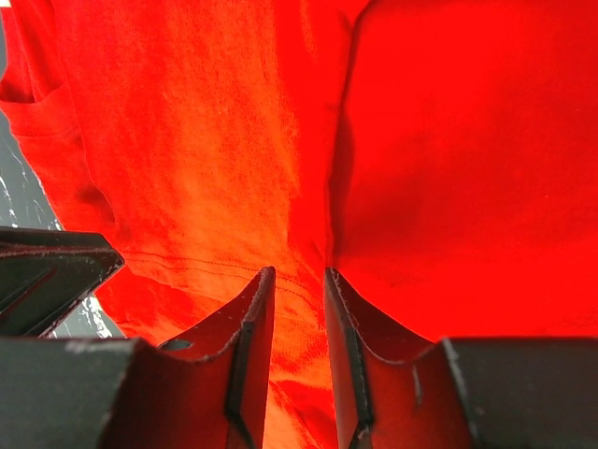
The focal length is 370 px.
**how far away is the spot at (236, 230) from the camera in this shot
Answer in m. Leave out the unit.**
0.179

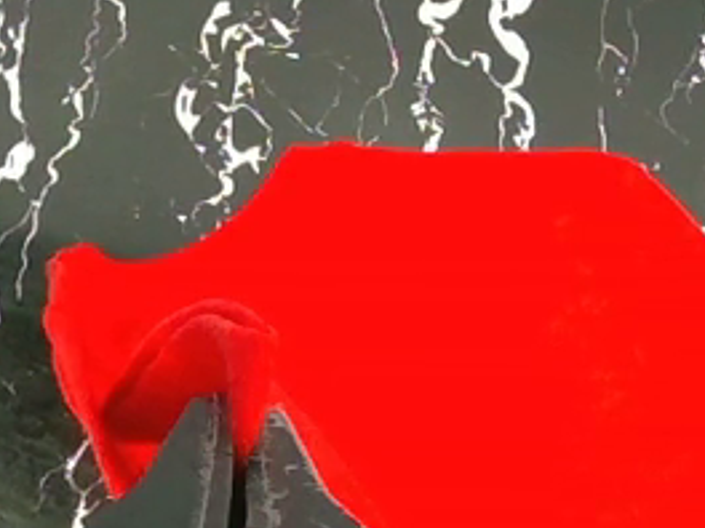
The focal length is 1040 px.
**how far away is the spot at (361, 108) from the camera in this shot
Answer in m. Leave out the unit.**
0.552

